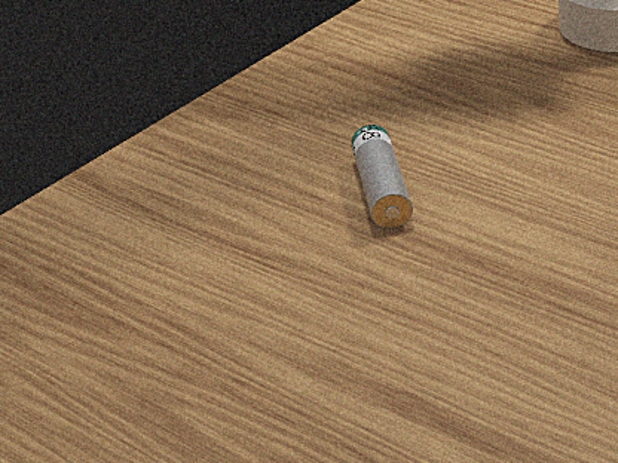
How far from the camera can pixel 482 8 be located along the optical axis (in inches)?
36.81

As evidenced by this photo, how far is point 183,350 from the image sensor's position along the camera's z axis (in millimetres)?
682

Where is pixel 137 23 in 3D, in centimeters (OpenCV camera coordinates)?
(-32.0, -39.1, 282.4)

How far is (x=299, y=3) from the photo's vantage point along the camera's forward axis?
281.8 centimetres

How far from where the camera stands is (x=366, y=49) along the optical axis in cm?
90.5

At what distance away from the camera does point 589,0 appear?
0.853 m

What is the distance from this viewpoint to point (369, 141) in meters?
0.775

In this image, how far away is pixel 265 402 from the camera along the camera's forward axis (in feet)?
2.119

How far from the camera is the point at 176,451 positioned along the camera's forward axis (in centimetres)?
62.7

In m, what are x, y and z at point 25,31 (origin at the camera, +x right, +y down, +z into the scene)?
(-0.529, -0.375, 2.843)
